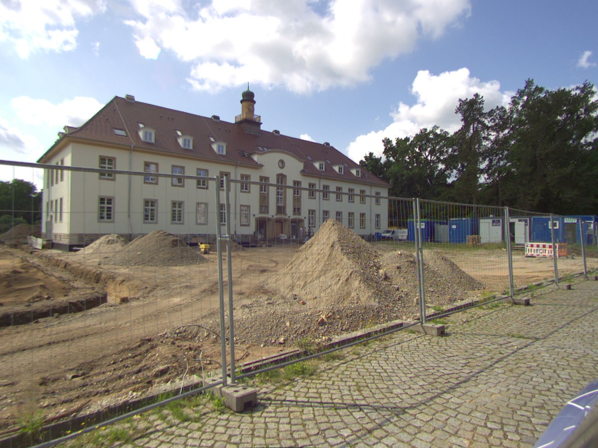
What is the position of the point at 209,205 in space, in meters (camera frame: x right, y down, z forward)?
(-10.30, -2.05, 42.10)

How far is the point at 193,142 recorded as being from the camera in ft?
141

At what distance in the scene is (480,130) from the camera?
60815 mm

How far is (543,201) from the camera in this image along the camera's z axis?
190ft

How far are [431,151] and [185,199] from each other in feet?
188

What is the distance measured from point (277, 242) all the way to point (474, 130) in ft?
127

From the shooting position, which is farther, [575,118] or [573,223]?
[575,118]

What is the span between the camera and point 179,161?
39.7m

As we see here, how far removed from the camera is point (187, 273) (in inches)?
675

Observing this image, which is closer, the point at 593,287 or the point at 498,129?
the point at 593,287

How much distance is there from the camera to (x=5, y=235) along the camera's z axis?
51.3 m

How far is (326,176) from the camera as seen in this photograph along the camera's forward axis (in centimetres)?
5494

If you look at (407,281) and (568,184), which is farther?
(568,184)

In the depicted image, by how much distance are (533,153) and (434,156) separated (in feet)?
83.8

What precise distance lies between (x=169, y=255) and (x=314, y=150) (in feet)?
145

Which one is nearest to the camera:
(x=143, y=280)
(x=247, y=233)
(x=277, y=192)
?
(x=143, y=280)

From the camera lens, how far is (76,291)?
1173 cm

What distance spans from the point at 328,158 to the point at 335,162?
1254 millimetres

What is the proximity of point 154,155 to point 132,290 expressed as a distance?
89.8 ft

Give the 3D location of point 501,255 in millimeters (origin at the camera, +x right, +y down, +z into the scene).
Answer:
(16754, 2479, 31713)

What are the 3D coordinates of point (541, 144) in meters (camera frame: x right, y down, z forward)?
(32.58, -10.33, 51.57)

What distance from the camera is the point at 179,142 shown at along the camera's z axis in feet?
135

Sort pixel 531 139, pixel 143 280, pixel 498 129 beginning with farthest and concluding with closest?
pixel 498 129 > pixel 531 139 > pixel 143 280
